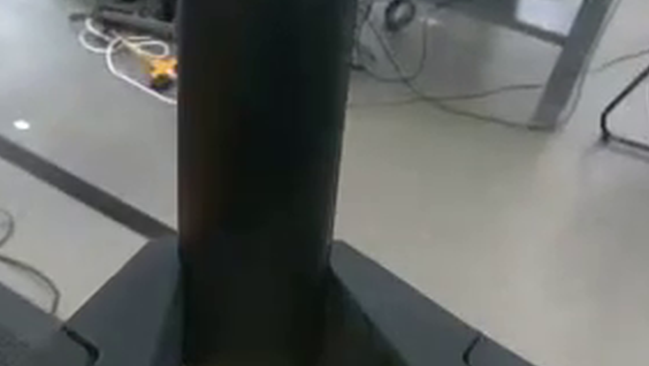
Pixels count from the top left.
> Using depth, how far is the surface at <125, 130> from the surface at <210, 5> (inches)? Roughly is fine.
84 in
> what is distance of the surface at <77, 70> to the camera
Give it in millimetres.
2300 mm
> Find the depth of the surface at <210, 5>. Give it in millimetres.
76 mm
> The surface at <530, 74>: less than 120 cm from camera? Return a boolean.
false
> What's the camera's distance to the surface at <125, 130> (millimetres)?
2115 mm
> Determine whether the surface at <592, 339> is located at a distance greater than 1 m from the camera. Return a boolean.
true
